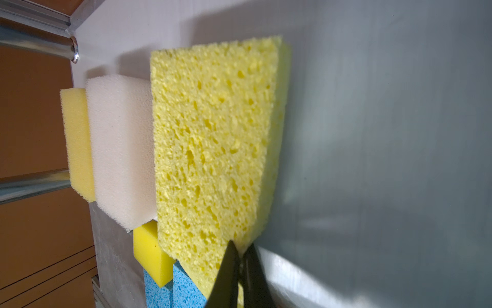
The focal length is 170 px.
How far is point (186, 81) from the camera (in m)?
0.081
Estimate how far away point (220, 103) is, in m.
0.072
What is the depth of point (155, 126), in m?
0.102
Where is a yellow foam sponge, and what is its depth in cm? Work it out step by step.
Location: (74, 100)
Opposite edges: (72, 88), (84, 198)
Apparent size = √((84 - 72)² + (198 - 88)²) = 111 px
Real size ≈ 11.2 cm
Depth = focal length × real size / apparent size = 170 × 11.2 / 111 = 17.2 cm
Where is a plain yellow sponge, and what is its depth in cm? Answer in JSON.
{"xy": [219, 86], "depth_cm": 7.0}
